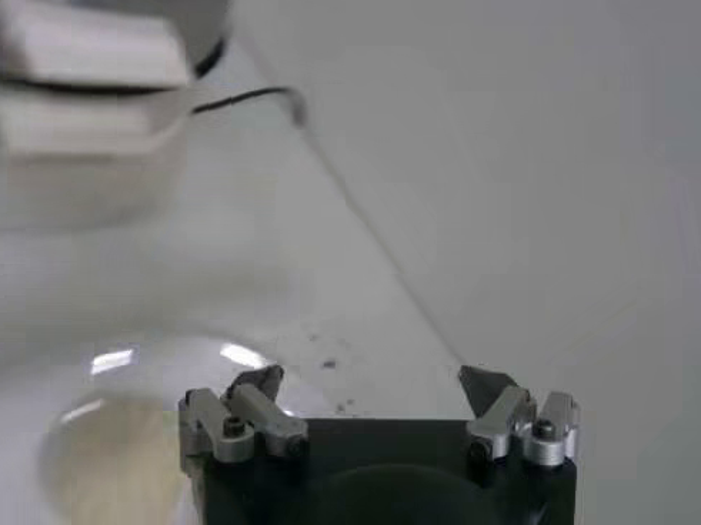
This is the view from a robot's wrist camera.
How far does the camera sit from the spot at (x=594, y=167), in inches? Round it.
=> 16 inches.
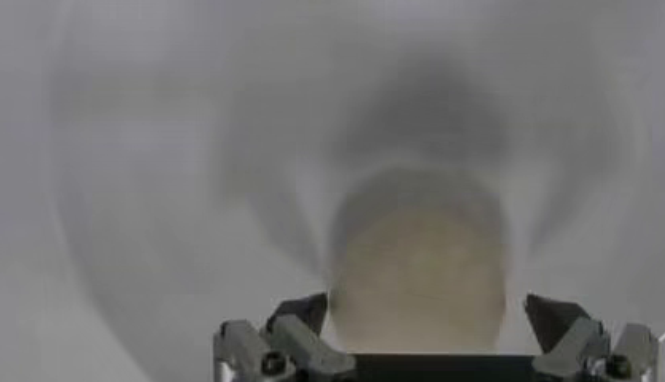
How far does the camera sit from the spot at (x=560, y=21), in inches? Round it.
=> 9 inches.
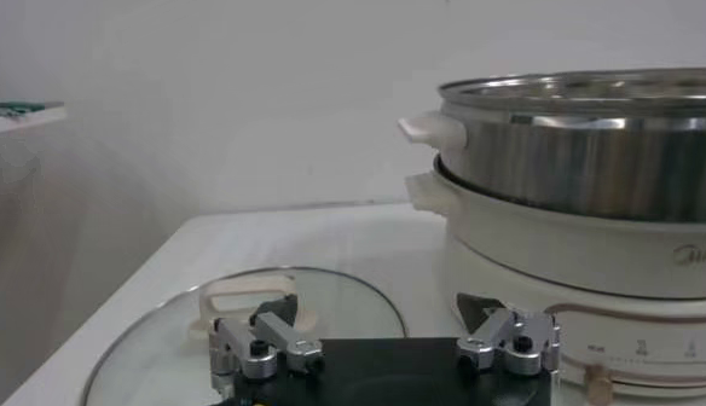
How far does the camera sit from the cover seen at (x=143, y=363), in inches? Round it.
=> 14 inches.
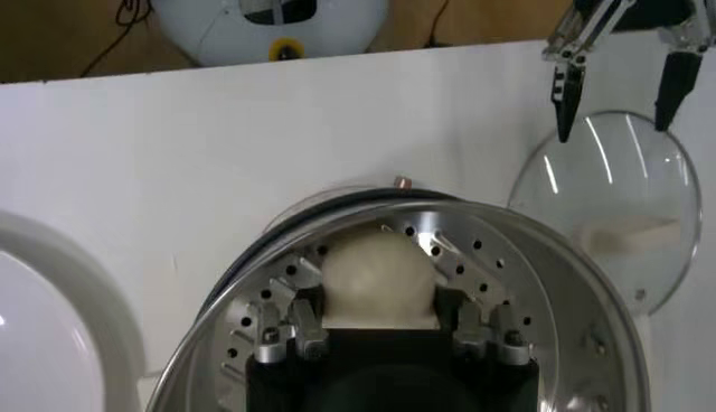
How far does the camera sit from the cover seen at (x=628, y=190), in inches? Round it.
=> 18 inches.
